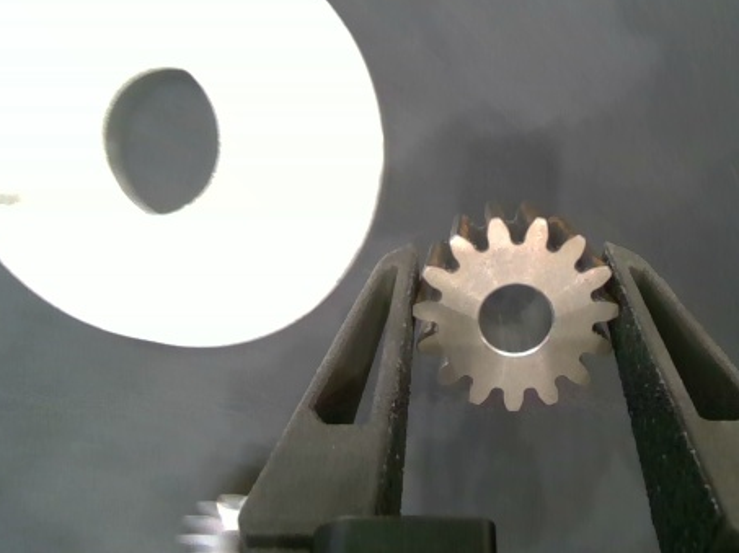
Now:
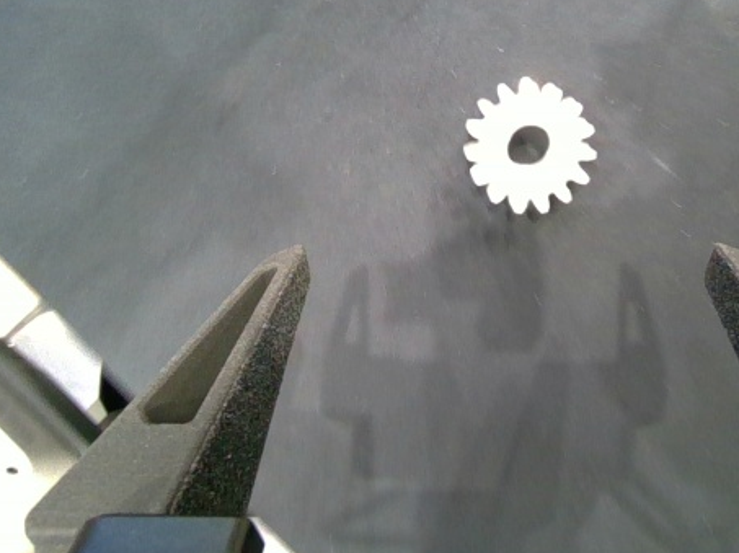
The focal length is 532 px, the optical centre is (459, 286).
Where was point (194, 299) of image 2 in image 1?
out of view
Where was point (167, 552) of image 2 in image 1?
on the gripper
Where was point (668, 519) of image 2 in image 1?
out of view
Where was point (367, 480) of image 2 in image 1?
out of view
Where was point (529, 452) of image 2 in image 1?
out of view
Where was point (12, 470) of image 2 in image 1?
out of view
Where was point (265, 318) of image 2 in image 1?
on the gripper
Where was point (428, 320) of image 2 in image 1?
out of view
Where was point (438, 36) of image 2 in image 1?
[165, 402]
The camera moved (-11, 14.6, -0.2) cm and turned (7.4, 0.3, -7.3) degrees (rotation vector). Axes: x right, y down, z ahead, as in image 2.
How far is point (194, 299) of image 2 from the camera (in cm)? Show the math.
In image 1: out of view, so can't triangulate
Depth ≈ 20.7 cm
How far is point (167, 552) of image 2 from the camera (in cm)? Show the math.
In image 1: it moves with the camera, so can't triangulate
Depth ≈ 5.9 cm
